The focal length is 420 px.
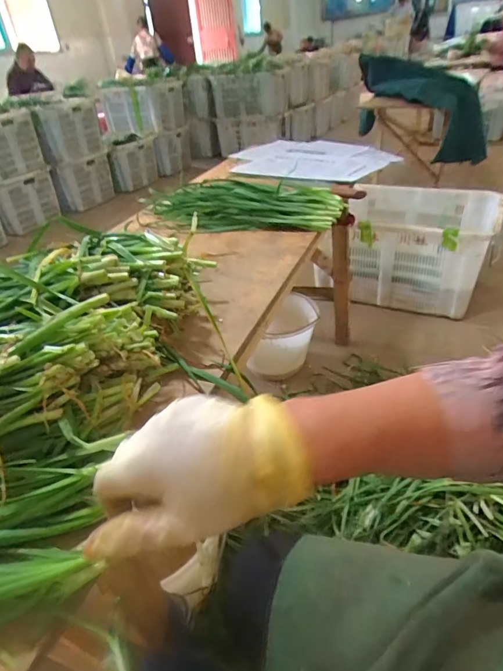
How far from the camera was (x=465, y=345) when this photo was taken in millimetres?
1575

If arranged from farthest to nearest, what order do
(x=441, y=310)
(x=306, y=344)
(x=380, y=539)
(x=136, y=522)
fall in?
(x=441, y=310) → (x=306, y=344) → (x=380, y=539) → (x=136, y=522)

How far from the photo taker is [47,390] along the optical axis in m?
0.355

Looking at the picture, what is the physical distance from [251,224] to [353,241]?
102.3 centimetres

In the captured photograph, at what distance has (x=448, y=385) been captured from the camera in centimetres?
27.1

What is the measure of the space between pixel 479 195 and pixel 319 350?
3.146ft

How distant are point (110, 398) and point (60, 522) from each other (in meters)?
0.110

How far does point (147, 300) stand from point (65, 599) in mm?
291

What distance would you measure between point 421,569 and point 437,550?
13.29 inches

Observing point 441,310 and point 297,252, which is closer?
point 297,252

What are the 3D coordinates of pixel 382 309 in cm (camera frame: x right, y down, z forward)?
(58.9, -11.9, 188.3)

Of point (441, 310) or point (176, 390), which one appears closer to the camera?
point (176, 390)

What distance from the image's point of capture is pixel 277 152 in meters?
1.461

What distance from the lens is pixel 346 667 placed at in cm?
36.8

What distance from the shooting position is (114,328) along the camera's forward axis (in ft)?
1.274

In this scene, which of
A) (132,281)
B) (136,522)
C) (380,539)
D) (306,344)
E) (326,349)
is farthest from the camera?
(326,349)

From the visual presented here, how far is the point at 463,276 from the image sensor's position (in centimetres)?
170.1

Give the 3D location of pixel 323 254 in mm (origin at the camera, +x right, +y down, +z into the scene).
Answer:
(250, -280, 1458)

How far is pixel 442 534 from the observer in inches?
27.14

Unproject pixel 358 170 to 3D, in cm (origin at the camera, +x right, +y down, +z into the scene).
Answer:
(31.3, -48.1, 122.4)

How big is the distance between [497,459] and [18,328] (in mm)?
391

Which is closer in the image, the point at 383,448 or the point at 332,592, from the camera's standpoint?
the point at 383,448

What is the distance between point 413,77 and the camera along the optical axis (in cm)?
205.7
